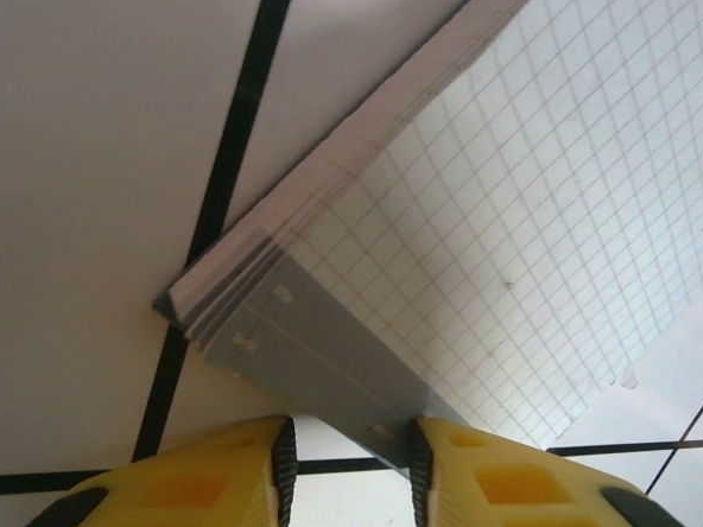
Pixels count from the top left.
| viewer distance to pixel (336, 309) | 8 centimeters. |
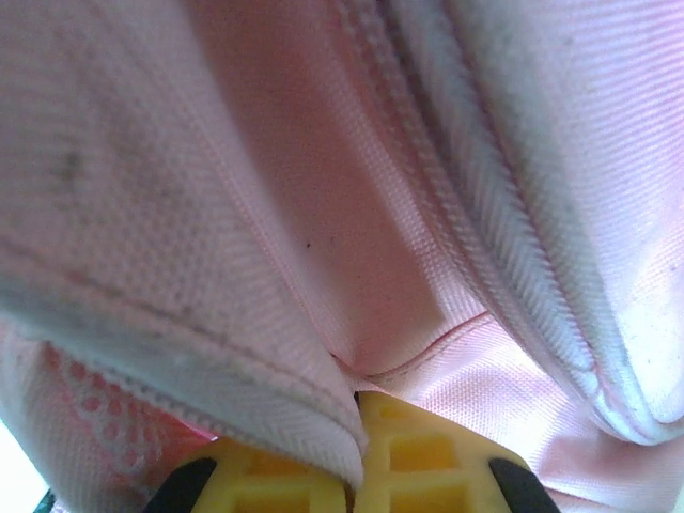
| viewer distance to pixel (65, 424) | 6 centimeters. |
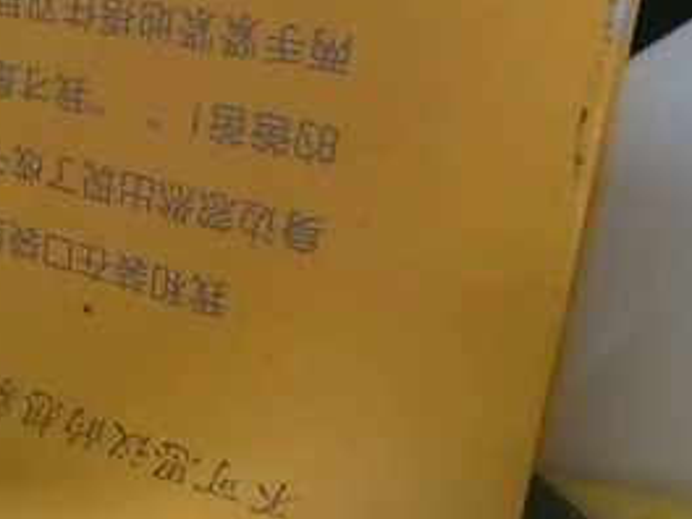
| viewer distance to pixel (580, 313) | 10 centimeters. |
